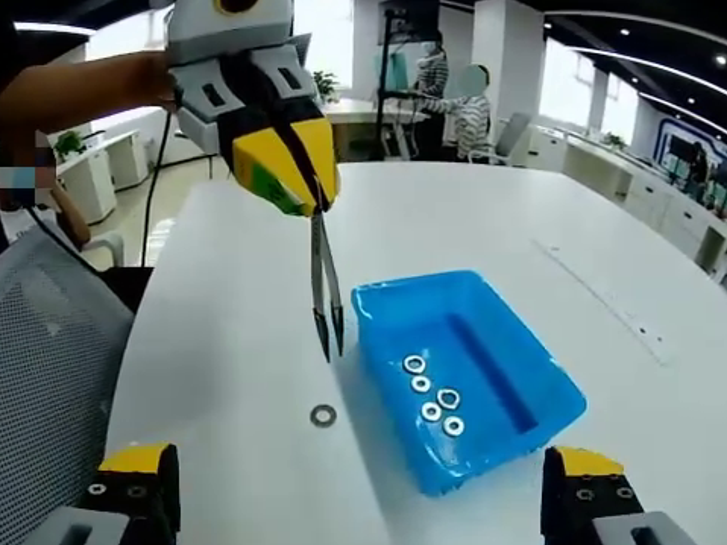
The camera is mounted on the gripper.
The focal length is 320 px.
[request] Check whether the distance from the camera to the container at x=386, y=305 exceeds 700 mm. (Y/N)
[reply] N
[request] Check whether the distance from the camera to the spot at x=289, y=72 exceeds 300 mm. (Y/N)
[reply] N
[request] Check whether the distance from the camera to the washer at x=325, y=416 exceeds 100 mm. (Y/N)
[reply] Y
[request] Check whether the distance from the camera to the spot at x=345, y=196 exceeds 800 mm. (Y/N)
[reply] N
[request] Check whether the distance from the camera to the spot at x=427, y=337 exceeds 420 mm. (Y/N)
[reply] N
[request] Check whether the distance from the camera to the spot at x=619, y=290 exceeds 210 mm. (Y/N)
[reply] Y
